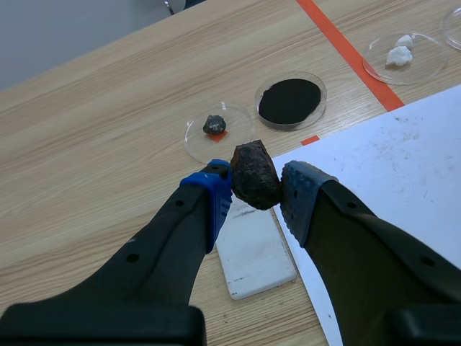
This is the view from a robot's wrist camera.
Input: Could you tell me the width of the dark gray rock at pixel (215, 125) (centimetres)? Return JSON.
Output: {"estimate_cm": 2.7}
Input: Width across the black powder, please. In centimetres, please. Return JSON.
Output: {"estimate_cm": 7.4}
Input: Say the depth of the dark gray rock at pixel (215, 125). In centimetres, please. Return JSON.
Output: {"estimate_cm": 35.0}
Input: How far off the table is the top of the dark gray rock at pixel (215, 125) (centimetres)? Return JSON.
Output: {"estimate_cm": 2.1}
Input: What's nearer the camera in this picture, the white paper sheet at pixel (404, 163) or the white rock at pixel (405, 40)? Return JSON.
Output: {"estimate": "white paper sheet"}
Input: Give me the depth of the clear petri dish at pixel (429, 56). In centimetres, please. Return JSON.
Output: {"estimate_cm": 33.9}
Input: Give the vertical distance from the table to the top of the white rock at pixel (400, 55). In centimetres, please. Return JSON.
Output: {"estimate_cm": 1.5}
